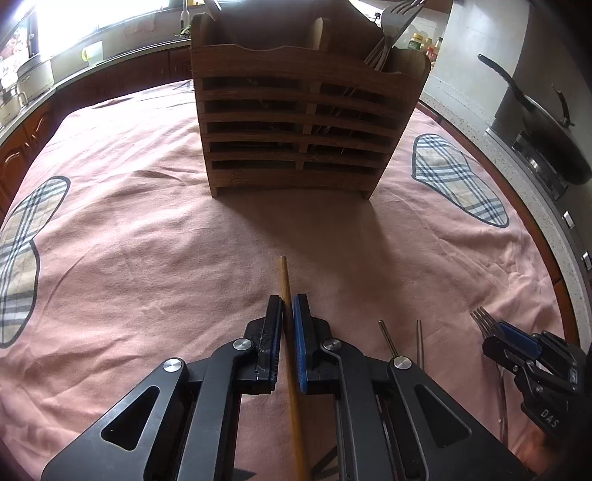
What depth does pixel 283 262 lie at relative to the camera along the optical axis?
14.4 centimetres

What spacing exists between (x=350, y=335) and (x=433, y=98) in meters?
0.573

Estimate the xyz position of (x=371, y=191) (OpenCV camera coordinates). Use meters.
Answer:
(0.077, -0.045, 0.190)

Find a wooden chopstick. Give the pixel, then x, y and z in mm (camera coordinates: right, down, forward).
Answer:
[285, 281], at (0, 23, 135)

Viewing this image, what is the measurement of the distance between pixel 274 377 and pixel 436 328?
0.416ft

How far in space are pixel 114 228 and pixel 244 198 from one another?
0.355 ft

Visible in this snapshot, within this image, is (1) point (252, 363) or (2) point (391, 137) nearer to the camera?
(1) point (252, 363)

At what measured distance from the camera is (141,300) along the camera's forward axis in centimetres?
11.7

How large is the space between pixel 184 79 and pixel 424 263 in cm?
128.1

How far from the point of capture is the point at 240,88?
107 mm

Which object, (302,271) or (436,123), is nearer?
(302,271)

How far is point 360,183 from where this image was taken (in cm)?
18.2

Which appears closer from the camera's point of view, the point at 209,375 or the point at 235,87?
the point at 209,375

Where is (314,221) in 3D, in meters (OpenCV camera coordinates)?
(0.022, -0.016, 0.169)

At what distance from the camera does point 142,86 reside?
799 millimetres

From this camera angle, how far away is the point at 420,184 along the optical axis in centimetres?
22.3

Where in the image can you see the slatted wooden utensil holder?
(296, 122)

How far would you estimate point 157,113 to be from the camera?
25.4 centimetres

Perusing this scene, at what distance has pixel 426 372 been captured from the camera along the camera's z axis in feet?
0.360

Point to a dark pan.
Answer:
[536, 122]
